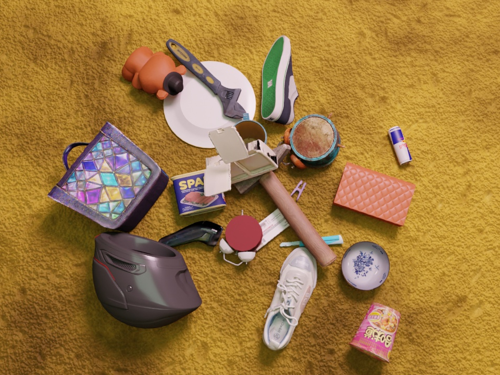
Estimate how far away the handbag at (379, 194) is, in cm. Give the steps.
Edges: (340, 182), (409, 205)
Real span across the view: about 17.7 cm
Span in pixels = sqrt((409 - 340)^2 + (205 - 182)^2) = 73 px
Focal length: about 480 px
Distance = focal length * real span / span in pixels = 480 * 17.7 / 73 = 116.4 cm
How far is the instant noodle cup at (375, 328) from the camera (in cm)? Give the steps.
Edges: (389, 306), (368, 354)
Real span across the view: about 11.7 cm
Span in pixels = sqrt((389 - 368)^2 + (354 - 306)^2) = 52 px
Distance = focal length * real span / span in pixels = 480 * 11.7 / 52 = 108.0 cm
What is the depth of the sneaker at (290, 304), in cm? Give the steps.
Edges: (306, 249), (273, 350)
Real span across the view: about 24.1 cm
Span in pixels = sqrt((306 - 273)^2 + (350 - 249)^2) = 106 px
Distance = focal length * real span / span in pixels = 480 * 24.1 / 106 = 109.1 cm
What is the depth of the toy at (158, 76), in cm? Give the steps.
Edges: (125, 61), (183, 87)
Real span across the view: about 15.3 cm
Span in pixels = sqrt((183 - 125)^2 + (87 - 61)^2) = 64 px
Distance = focal length * real span / span in pixels = 480 * 15.3 / 64 = 114.8 cm
